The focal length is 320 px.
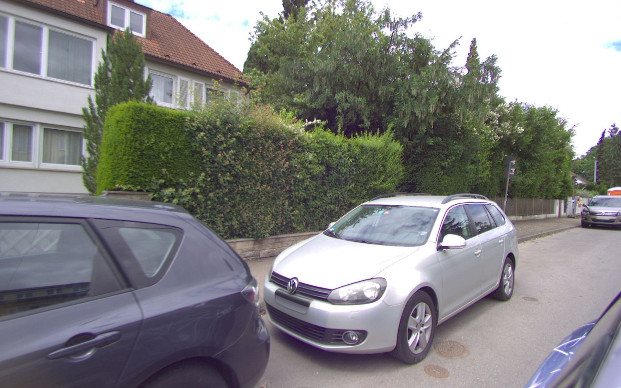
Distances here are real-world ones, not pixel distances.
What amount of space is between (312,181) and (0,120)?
10000 mm

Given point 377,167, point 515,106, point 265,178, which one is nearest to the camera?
point 265,178

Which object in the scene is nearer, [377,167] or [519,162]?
[377,167]

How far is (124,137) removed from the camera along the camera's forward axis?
186 inches

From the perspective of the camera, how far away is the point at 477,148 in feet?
39.4

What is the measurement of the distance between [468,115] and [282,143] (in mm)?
8602

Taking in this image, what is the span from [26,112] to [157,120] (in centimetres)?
838

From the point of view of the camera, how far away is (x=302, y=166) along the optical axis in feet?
22.9

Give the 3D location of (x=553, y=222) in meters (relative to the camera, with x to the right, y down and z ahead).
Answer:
(12.25, 1.54, 15.89)

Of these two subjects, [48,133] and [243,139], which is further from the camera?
[48,133]

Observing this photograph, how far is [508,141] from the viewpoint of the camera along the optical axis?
45.4 ft

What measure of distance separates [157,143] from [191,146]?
0.53 metres

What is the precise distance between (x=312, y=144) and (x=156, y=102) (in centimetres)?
313

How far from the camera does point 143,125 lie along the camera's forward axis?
479 cm

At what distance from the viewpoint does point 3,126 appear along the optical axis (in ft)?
32.7

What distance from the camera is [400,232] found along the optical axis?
16.1 feet

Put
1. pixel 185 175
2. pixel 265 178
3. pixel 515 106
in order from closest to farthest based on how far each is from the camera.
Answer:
1. pixel 185 175
2. pixel 265 178
3. pixel 515 106

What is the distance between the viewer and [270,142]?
20.6ft

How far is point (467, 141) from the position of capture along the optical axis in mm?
11338

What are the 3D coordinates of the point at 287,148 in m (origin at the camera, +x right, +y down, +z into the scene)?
(-0.39, -0.82, 6.54)

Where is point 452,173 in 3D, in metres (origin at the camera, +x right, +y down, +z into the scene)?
(4.88, -0.55, 10.72)

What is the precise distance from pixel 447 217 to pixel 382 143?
510 centimetres

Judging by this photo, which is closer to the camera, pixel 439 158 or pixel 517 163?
pixel 439 158
